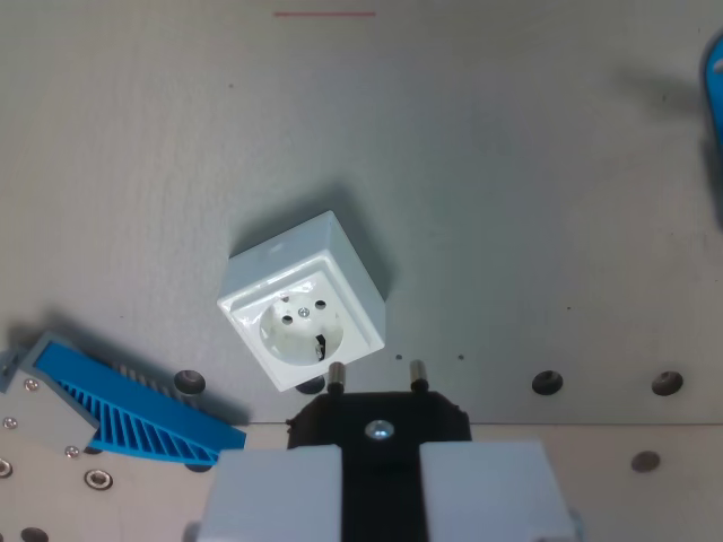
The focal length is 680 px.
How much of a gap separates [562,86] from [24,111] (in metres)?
0.25

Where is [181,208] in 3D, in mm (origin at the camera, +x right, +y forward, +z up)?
(-92, 341, 34)

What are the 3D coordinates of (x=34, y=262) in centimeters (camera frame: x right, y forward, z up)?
(-17.2, 35.7, 0.8)

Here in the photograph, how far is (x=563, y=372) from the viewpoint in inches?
15.53

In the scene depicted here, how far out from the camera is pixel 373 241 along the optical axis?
1.148ft

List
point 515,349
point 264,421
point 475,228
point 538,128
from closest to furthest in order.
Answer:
point 538,128 → point 475,228 → point 515,349 → point 264,421

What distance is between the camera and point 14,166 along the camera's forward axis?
33.2cm

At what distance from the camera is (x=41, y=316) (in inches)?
14.73

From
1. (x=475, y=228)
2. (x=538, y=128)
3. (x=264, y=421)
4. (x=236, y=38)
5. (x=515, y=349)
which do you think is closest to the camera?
(x=236, y=38)

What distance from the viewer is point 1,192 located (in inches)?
13.33

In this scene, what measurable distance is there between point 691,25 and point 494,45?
0.09 m

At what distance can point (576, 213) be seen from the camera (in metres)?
0.34

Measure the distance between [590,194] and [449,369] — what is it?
0.411ft

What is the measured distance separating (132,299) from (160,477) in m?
0.13

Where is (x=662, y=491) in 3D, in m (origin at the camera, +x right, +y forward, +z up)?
(0.191, 0.444, -0.138)

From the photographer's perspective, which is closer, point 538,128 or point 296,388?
point 538,128

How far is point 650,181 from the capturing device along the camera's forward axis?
1.102 ft

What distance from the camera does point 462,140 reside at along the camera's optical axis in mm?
324

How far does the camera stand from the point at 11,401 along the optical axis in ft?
1.14

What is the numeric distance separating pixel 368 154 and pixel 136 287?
14.4 cm

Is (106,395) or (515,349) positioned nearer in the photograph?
(106,395)

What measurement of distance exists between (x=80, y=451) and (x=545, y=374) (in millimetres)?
259

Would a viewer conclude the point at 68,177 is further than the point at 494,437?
No
